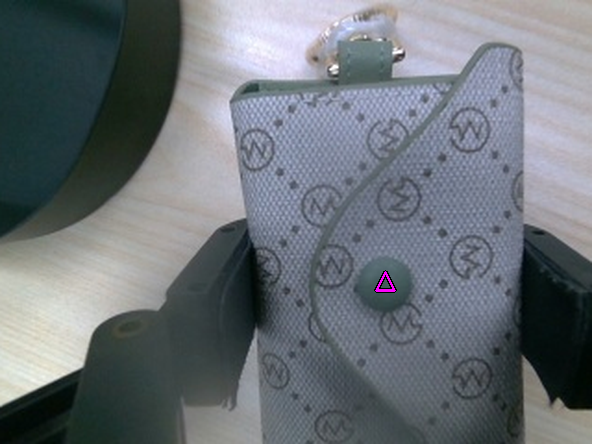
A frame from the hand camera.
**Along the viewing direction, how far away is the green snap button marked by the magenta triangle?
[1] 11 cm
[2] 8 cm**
[2]

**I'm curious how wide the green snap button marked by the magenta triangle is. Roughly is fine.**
1 cm

